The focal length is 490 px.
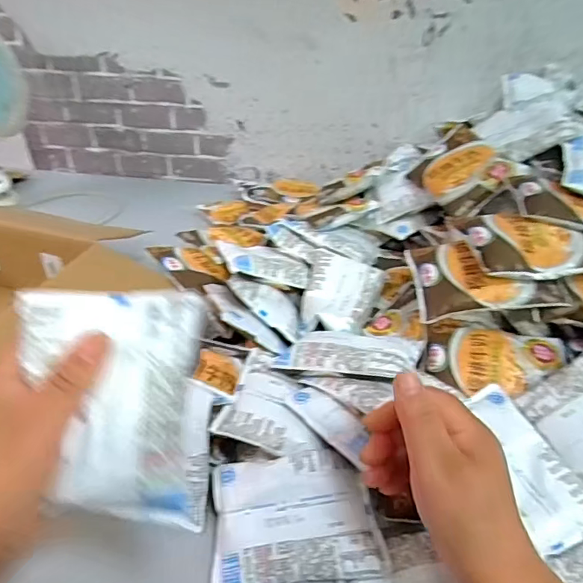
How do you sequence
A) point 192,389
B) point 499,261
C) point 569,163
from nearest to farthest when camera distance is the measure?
1. point 192,389
2. point 499,261
3. point 569,163

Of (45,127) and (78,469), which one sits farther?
(45,127)

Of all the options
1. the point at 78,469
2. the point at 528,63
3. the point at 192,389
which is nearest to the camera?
the point at 78,469

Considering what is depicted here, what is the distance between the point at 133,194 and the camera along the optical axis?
1.12 metres

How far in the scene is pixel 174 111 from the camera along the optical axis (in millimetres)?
929

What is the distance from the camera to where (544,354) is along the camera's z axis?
1.507ft

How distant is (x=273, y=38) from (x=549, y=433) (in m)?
0.73

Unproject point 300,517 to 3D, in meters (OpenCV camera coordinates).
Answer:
(0.007, 0.172, 0.375)

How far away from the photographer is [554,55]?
762 millimetres

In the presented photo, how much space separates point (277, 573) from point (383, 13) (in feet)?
2.54

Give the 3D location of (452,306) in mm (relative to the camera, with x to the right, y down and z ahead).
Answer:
(150, 14, 459)

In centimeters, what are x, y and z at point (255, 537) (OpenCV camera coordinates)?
(-2.7, 18.4, 36.9)

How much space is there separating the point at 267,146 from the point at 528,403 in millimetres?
681

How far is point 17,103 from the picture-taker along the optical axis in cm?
86.6

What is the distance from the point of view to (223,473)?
409mm

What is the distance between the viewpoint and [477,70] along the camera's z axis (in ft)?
2.59

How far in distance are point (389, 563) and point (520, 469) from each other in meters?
0.12

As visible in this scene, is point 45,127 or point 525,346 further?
point 45,127

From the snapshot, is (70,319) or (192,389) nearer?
(70,319)

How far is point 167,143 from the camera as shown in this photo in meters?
0.97

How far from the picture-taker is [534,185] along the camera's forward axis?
500 millimetres

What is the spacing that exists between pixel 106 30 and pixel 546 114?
737mm

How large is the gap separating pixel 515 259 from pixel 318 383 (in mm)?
211
